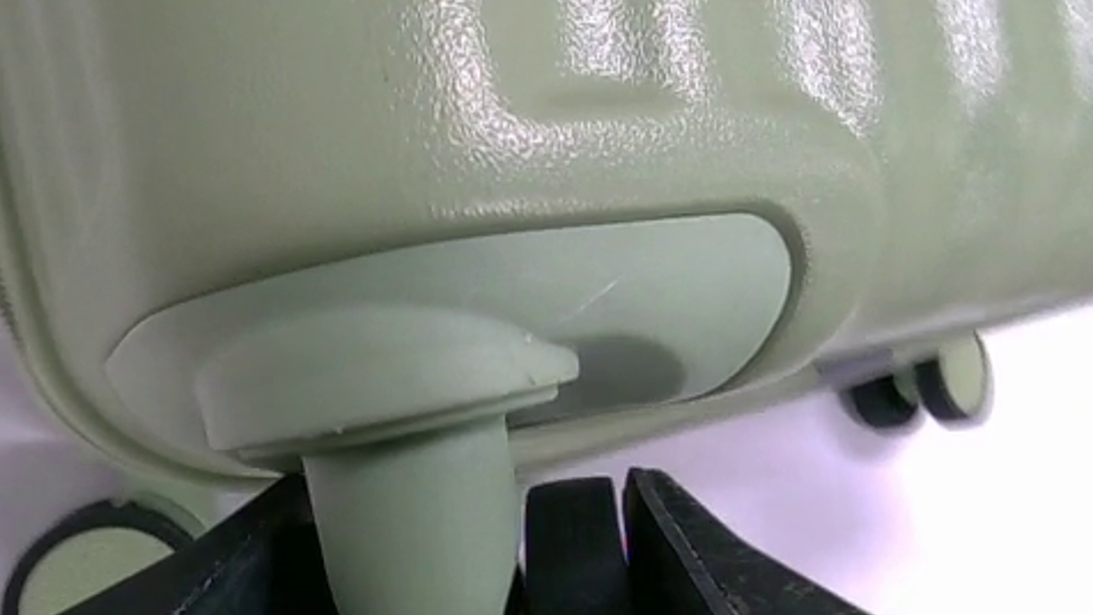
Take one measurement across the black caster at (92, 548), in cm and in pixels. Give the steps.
Actual size ~ 5.0 cm
Endpoints: (3, 595), (162, 513)
Size in pixels = sqrt((162 - 3)**2 + (595 - 513)**2) = 179 px
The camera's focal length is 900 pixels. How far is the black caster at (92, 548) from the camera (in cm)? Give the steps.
Distance = focal length * actual size / size in pixels = 900 * 5.0 / 179 = 25.1 cm
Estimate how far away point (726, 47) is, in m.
0.10
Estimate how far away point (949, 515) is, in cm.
48.7
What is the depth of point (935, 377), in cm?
43.8
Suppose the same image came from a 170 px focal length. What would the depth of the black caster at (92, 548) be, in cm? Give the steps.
Distance = focal length * actual size / size in pixels = 170 * 5.0 / 179 = 4.7 cm
